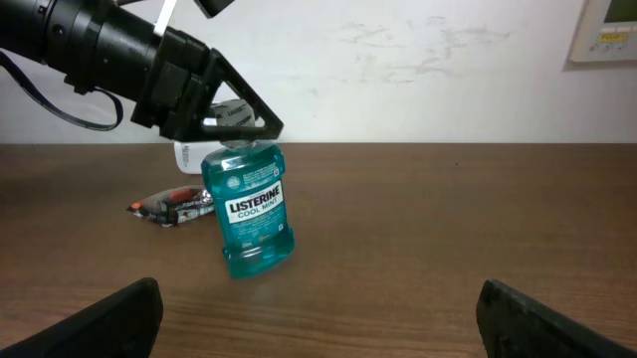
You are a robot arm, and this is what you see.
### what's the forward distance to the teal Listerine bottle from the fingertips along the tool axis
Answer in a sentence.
The teal Listerine bottle is 187 mm ahead.

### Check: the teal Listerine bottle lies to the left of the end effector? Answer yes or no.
yes

